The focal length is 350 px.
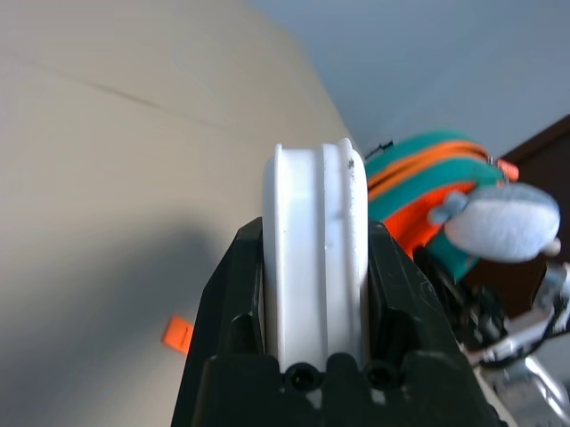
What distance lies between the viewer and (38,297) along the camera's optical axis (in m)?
0.229

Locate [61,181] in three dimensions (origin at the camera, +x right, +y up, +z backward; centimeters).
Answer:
(-18.5, 2.7, -28.5)

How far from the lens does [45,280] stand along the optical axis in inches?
9.34

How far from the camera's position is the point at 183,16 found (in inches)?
24.41

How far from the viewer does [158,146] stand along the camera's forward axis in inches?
15.37

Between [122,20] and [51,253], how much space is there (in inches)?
14.86

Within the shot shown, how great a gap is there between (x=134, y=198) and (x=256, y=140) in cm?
27.0

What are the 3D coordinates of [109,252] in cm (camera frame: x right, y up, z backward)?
(-14.3, -3.1, -28.2)

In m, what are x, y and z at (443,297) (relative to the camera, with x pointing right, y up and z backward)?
(0.168, -0.089, -0.369)

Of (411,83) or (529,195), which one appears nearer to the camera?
(529,195)

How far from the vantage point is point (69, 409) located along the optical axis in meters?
0.209

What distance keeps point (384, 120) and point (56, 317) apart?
2453 millimetres

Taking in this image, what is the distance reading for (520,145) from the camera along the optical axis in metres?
1.981

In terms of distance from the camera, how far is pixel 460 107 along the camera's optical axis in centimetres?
222.2

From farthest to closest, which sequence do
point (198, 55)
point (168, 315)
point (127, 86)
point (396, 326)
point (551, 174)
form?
point (551, 174)
point (198, 55)
point (127, 86)
point (168, 315)
point (396, 326)

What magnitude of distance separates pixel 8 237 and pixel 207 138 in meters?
0.271

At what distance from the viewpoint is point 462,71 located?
218.5cm

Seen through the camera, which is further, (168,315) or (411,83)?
(411,83)

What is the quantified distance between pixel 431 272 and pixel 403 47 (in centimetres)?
184.4

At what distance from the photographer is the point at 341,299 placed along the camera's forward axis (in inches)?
3.82

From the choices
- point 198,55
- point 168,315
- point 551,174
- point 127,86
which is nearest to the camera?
point 168,315

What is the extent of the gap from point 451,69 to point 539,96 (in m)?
0.513

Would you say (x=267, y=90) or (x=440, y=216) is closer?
(x=440, y=216)
